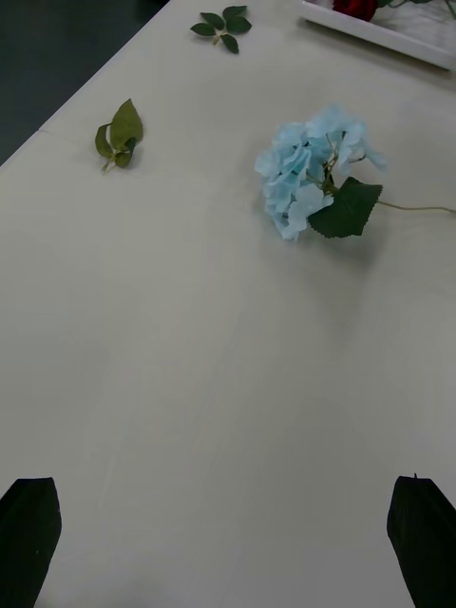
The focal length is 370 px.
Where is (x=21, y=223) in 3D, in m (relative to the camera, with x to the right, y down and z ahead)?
(-0.240, -0.095, 0.434)

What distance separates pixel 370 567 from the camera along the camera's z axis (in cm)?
32.4

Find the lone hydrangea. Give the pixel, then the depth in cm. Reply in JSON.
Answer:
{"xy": [308, 169], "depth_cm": 42.8}

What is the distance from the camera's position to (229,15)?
26.71 inches

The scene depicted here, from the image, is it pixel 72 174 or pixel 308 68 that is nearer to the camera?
pixel 72 174

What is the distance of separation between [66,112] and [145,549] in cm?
54.8

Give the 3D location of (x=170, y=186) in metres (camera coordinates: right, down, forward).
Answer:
(-0.072, -0.154, 0.486)

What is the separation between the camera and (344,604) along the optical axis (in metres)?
0.310

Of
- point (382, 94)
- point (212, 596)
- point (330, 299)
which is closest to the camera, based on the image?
point (212, 596)

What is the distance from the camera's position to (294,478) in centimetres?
34.8

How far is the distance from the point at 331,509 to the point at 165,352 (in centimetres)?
21.6

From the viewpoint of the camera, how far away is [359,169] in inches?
21.40

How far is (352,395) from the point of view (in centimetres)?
39.1

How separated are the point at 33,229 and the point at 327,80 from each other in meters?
0.536

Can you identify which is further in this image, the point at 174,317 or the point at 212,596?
the point at 174,317

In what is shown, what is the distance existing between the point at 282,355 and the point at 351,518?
16.4cm

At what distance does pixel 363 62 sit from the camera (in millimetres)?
671

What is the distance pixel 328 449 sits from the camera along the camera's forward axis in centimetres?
36.3
